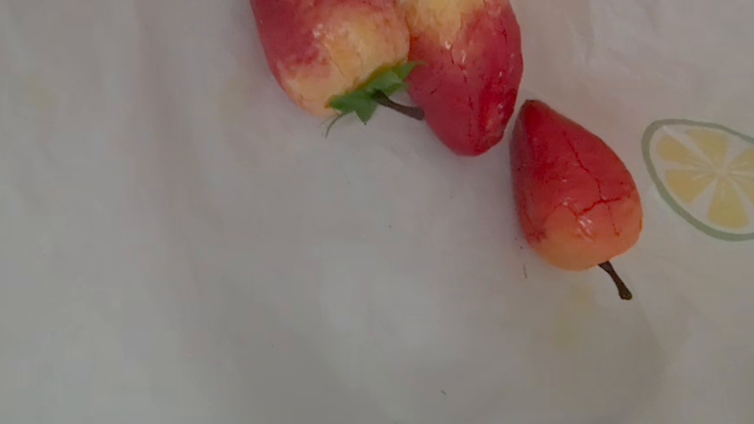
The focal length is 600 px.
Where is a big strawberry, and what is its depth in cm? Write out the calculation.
Position in the image: (464, 33)
Endpoints: (409, 47), (518, 28)
Span in pixels = sqrt((518 - 409)^2 + (47 - 28)^2) = 111 px
Physical span: about 4.5 cm
Depth = focal length * physical span / span in pixels = 600 * 4.5 / 111 = 24.3 cm
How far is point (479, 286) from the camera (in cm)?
26.2
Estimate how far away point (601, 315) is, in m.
0.291
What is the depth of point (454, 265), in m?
0.258
